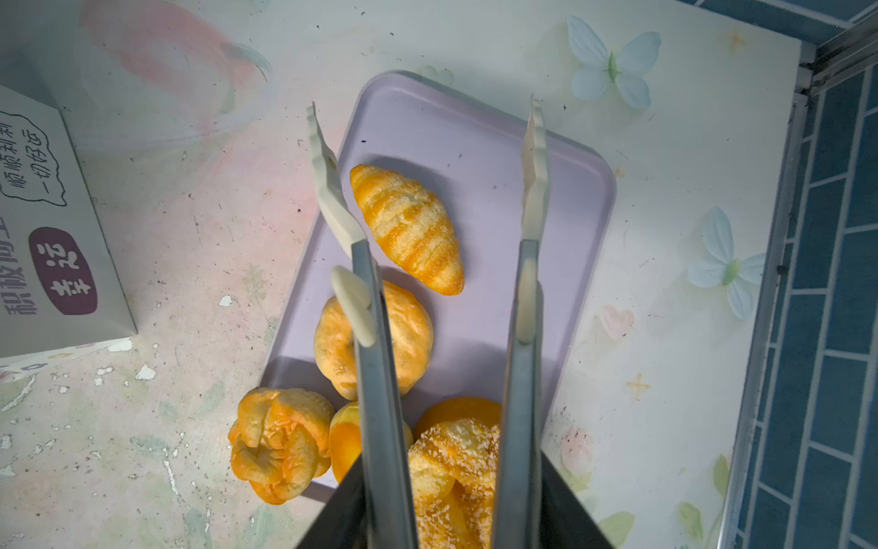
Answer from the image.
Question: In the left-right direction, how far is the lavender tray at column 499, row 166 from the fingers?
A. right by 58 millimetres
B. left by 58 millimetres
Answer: A

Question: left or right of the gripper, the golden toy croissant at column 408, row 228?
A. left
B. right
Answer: A

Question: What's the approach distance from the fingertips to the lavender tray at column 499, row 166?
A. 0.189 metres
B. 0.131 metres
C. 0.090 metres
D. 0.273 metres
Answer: D

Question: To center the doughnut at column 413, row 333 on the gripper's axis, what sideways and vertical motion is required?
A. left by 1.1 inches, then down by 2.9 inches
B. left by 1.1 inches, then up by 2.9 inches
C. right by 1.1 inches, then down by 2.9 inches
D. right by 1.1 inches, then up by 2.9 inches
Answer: A

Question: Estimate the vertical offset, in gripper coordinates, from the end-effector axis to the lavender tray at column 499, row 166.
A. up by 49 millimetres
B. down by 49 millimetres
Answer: A

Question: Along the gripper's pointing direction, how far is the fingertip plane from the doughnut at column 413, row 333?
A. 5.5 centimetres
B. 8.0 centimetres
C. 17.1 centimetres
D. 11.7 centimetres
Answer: C

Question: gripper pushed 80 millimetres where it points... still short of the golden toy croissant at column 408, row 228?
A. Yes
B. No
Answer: A

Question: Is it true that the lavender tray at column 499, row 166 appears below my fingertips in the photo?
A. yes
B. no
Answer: B

